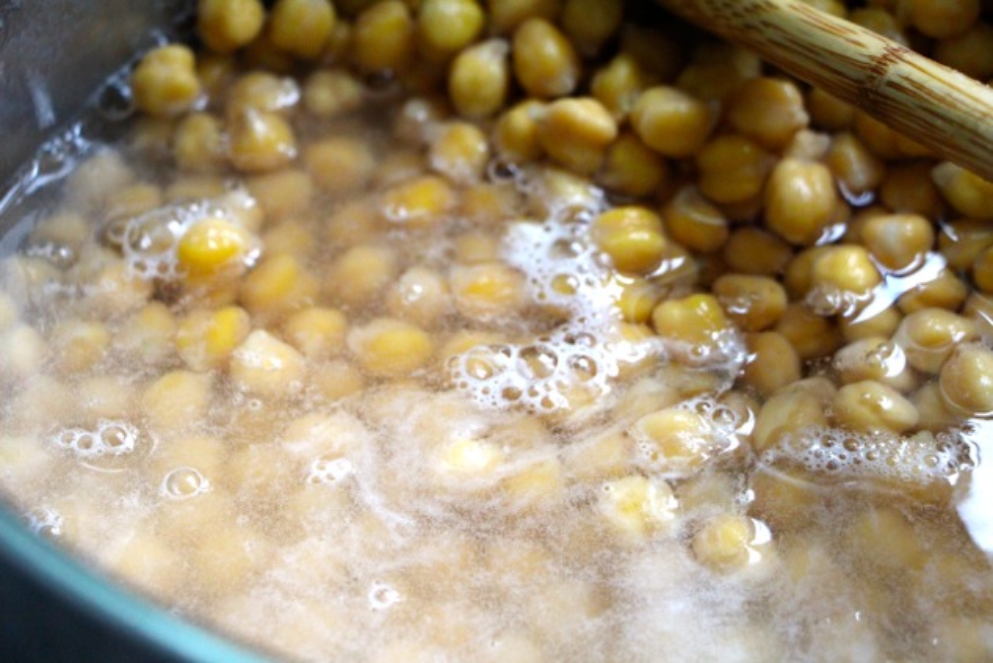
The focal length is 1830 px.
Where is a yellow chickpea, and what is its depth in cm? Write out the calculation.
Position in the image: (801, 201)
Edges: (798, 243), (802, 162)
Apparent span = sqrt((802 - 798)^2 + (243 - 162)^2) = 81 px
Real span: about 1.3 cm
Depth = focal length * real span / apparent span = 1830 * 1.3 / 81 = 29.4 cm
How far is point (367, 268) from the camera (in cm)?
29.4
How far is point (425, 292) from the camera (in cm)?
29.0
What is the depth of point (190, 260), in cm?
29.0
